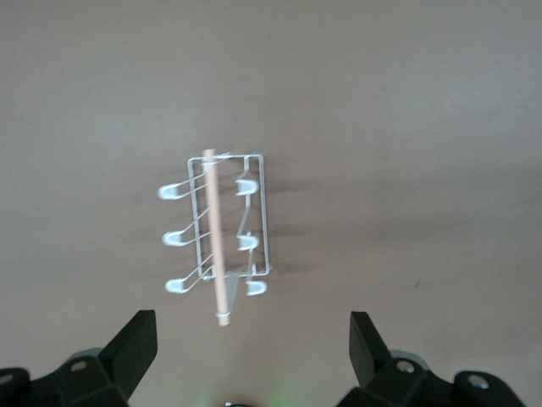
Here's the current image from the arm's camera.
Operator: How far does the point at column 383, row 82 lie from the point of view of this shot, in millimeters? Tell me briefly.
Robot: Roughly 581mm.
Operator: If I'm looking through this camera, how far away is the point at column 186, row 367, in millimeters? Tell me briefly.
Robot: 677mm, roughly.
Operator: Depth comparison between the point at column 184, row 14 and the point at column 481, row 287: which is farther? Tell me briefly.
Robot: I'd go with the point at column 481, row 287.
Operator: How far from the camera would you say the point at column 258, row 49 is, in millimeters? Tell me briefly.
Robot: Estimated at 569mm.
